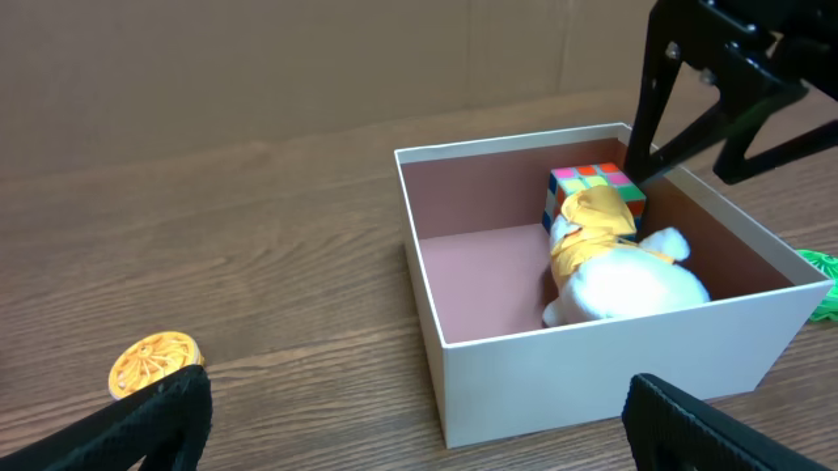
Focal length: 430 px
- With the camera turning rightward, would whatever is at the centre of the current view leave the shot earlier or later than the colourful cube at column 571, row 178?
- earlier
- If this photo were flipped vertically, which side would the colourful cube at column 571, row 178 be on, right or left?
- right
